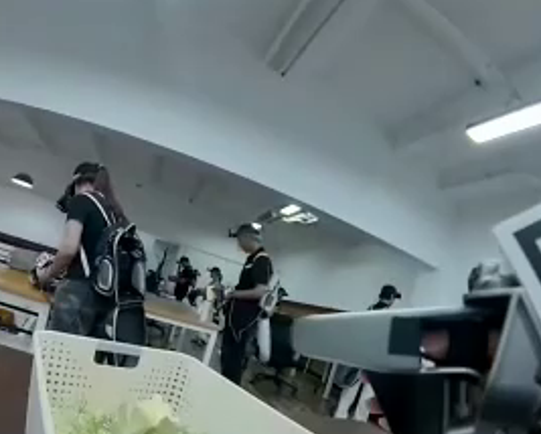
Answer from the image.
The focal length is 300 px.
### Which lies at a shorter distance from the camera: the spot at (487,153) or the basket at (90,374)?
basket at (90,374)

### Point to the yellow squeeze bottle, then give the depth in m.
not found

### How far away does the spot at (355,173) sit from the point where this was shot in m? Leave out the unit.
3.41

